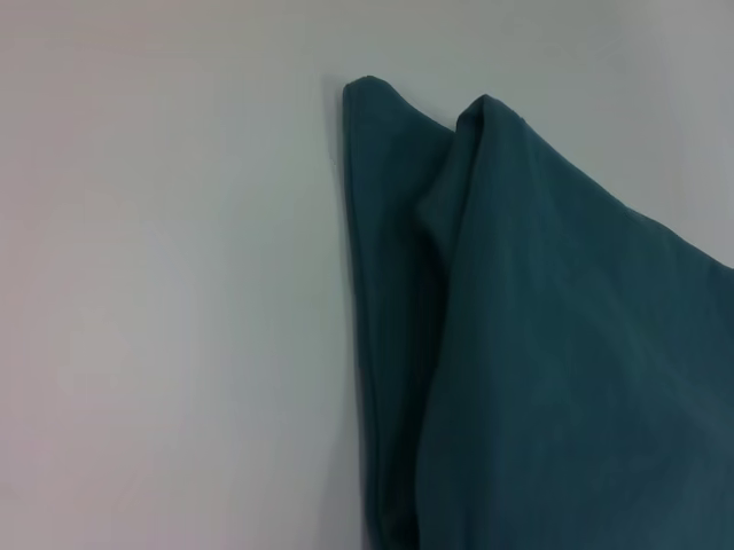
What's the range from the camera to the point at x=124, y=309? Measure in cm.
20.3 cm
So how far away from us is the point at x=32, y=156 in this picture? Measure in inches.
8.4 in
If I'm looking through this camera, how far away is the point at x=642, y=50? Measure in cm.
63.7 cm
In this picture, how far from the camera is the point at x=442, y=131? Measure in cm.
35.1 cm
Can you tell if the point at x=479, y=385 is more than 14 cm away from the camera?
yes
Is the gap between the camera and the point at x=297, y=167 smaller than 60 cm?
yes
